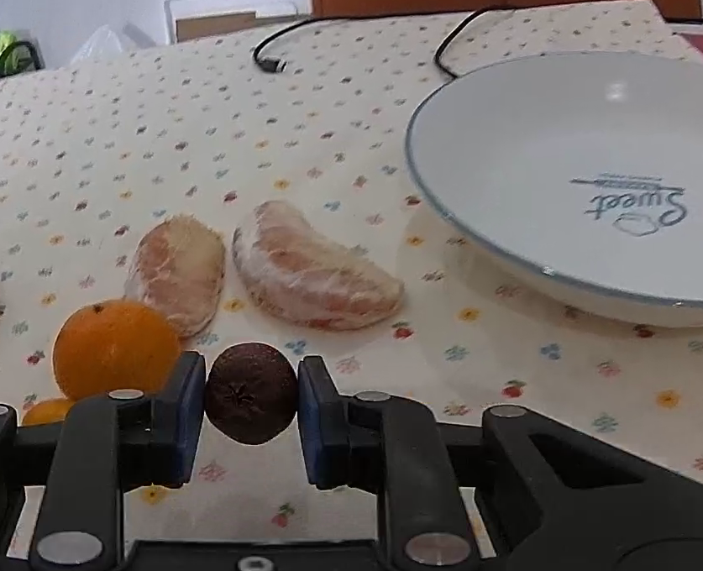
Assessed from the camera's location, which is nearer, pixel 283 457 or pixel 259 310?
pixel 283 457

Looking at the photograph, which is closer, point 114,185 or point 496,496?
point 496,496

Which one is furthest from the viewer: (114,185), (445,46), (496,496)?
(445,46)

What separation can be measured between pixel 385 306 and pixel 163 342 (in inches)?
3.13

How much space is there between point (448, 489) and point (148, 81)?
1.558 ft

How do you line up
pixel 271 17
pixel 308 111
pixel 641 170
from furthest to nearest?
pixel 271 17 → pixel 308 111 → pixel 641 170

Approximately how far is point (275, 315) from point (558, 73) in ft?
0.675

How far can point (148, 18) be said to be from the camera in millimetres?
1694

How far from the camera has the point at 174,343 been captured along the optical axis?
0.199 meters

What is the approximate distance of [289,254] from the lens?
0.782 ft

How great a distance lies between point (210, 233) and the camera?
0.897 ft

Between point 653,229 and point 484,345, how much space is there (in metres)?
0.099

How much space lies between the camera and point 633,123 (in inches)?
12.00

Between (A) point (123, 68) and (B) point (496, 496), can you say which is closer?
(B) point (496, 496)

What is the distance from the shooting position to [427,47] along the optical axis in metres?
0.459

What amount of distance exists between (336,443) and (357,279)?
0.136 meters

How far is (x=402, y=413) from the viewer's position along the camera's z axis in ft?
0.322

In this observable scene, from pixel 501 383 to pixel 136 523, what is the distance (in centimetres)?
12.3

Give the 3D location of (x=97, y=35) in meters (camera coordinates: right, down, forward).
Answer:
(-0.709, -0.706, 1.571)

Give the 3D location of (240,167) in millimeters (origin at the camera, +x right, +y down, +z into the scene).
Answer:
(-60, -64, 331)

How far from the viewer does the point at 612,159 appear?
0.293 m

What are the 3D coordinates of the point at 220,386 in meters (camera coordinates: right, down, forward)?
(-0.026, 0.021, 0.123)

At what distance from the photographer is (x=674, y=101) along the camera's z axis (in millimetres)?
297
